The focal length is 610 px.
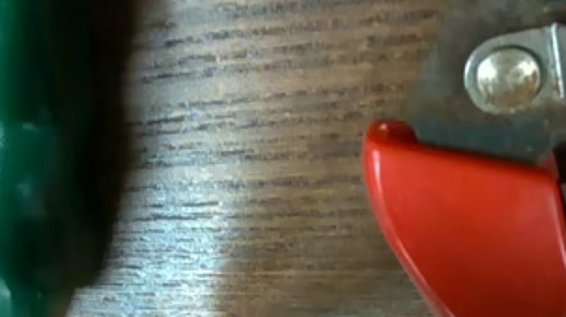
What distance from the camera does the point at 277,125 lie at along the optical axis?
79 millimetres

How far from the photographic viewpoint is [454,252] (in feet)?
0.212

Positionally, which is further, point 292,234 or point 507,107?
point 292,234

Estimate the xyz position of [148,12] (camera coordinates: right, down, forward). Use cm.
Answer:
(-1.6, -1.7, 7.6)

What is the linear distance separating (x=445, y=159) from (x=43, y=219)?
0.151ft

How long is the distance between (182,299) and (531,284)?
5.7 cm

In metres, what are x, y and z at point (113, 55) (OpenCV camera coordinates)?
(-0.021, -0.013, 0.081)

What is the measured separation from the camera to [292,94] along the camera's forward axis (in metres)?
0.076

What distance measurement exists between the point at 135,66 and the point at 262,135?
0.018m

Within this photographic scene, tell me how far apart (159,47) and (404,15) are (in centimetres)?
3.1

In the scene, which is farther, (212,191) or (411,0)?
(212,191)

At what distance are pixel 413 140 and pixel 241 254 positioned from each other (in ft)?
0.122

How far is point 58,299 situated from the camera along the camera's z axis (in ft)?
0.259

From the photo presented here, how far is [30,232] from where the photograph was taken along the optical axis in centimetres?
7.3

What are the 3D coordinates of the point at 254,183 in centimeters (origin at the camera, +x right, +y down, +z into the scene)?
(-0.3, 0.4, 8.4)

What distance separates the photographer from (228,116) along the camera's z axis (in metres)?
0.080

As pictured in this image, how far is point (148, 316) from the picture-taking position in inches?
4.07

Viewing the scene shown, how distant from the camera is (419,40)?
0.068m

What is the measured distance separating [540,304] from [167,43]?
54 mm

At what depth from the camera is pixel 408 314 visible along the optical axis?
8.8 cm
